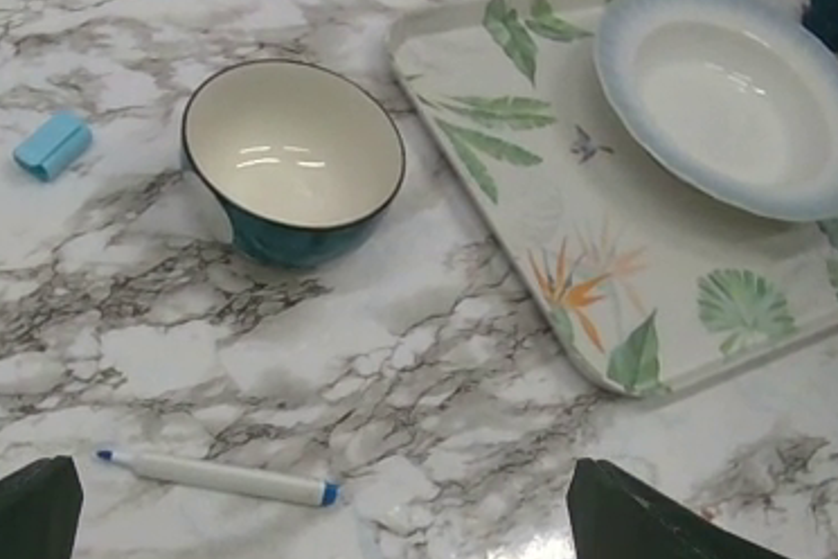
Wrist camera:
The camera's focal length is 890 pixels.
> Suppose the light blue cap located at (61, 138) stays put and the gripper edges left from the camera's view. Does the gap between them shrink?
yes
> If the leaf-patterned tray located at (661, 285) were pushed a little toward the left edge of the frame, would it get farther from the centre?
no
